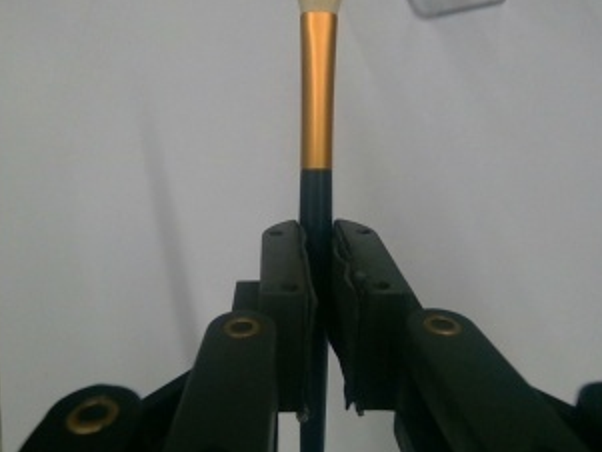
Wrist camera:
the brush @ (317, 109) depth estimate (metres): 0.087
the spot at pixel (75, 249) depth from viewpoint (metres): 0.200
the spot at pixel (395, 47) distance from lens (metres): 0.252
